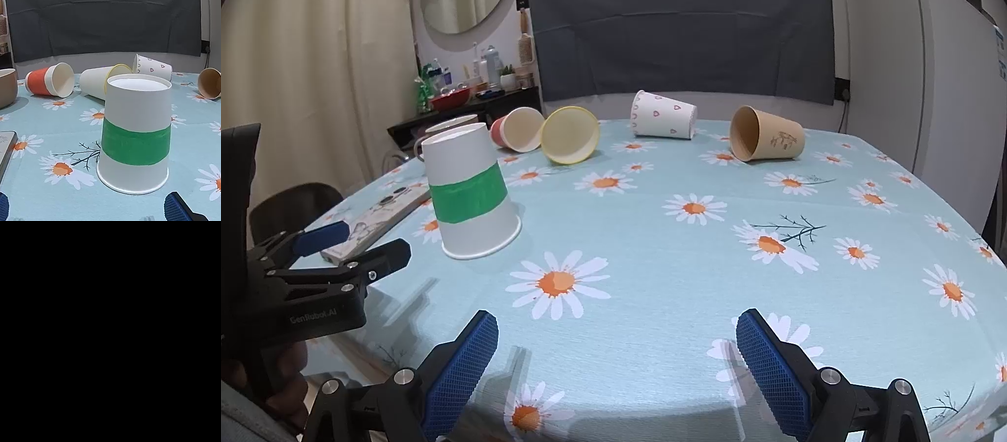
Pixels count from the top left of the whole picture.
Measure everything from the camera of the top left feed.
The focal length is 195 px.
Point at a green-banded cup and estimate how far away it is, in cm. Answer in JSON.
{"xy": [135, 136], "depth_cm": 14.5}
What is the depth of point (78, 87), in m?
0.45
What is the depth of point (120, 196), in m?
0.17
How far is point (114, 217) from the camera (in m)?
0.15
